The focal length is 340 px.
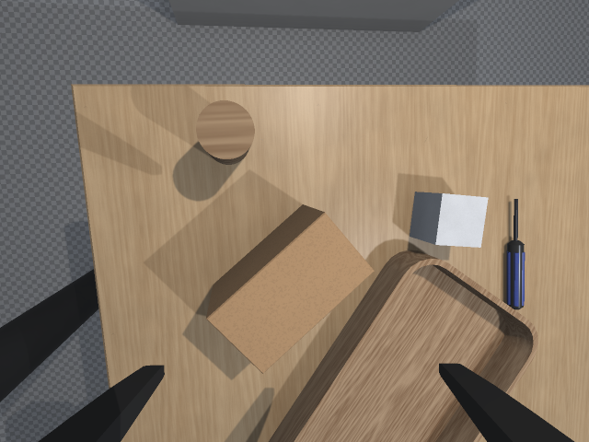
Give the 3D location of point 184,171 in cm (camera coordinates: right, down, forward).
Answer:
(-8.7, -3.9, 26.6)

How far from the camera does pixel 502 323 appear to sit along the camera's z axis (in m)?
0.333

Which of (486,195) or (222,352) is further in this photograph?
(486,195)

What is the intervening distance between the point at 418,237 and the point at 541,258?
14.8 centimetres

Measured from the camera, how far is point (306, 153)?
0.923ft

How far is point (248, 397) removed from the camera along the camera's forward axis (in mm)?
298

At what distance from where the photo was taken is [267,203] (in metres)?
0.281

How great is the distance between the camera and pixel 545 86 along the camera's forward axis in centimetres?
31.4

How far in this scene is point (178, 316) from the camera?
0.279 metres

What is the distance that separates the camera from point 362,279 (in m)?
0.225

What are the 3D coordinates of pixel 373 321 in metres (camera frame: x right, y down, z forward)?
(0.064, 0.082, 0.272)

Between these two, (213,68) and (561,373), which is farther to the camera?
(213,68)

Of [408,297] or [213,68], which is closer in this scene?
[408,297]

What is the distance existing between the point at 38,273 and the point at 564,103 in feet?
3.837

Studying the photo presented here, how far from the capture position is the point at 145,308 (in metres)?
0.273

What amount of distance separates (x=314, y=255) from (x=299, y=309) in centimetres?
3.7

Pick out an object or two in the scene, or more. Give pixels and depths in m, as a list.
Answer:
- box (285, 286): 0.216 m
- cylinder (225, 132): 0.200 m
- screwdriver (515, 267): 0.316 m
- block (448, 219): 0.266 m
- tray (409, 359): 0.319 m

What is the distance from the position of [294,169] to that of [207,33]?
84.0 centimetres
